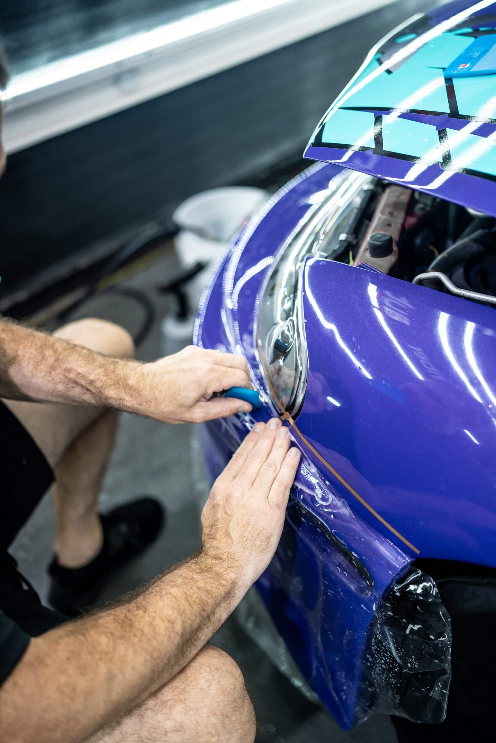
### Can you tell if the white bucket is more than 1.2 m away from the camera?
Yes.

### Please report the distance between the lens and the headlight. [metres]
1.35 m.

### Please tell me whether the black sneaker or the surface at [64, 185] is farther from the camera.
The surface at [64, 185].

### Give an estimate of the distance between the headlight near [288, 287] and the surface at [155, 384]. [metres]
0.26 m.

